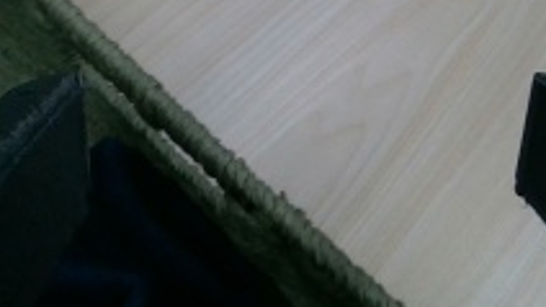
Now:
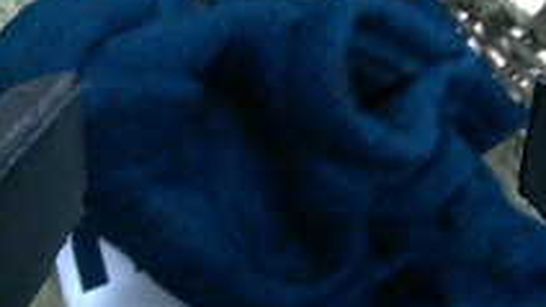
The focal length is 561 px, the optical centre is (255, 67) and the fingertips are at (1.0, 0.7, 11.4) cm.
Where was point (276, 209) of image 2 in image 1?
out of view
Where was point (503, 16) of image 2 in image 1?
[205, 203]
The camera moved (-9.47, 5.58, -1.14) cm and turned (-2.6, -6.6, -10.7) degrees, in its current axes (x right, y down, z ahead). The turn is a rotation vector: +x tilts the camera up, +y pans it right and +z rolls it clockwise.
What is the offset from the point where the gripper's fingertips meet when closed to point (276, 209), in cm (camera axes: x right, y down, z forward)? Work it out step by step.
In image 1: out of view, so can't triangulate
Depth ≈ 17.5 cm
Right of the camera = (x - centre x) · depth / focal length = (276 - 255) · 17.5 / 561 = 0.7 cm
Down from the camera = (y - centre y) · depth / focal length = (209 - 67) · 17.5 / 561 = 4.4 cm
From the fingertips = (right, down, depth) - fingertips = (0.7, 4.4, 17.5) - (1.0, 0.7, 11.4) = (-0.3, 3.7, 6.1) cm
Would the fingertips close on that exact spot? no
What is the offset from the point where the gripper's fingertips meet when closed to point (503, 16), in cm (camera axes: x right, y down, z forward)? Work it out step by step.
In image 1: (205, 203)
Lens distortion: small
With the camera's turn undone = (205, 203) rotated by (2.6, 6.6, 10.7) degrees = (248, 170)
Parallax in x = 248 - 503 = -255 px
Pixels from centre = 248 - 255 = -7 px
Depth = (focal length · move right - pixels from centre · move ahead) / parallax = (561 · (-9.47) - (-7) · (-1.14)) / (-255) = (-5312.67 - 7.98) / (-255) = -5320.65 / (-255) = 20.9 cm
Right of the camera = (x - centre x) · depth / focal length = (503 - 255) · 20.9 / 561 = 9.2 cm
Down from the camera = (y - centre y) · depth / focal length = (16 - 67) · 20.9 / 561 = -1.9 cm
From the fingertips = (right, down, depth) - fingertips = (9.2, -1.9, 20.9) - (1.0, 0.7, 11.4) = (8.2, -2.6, 9.5) cm
Would the fingertips close on that exact spot? no
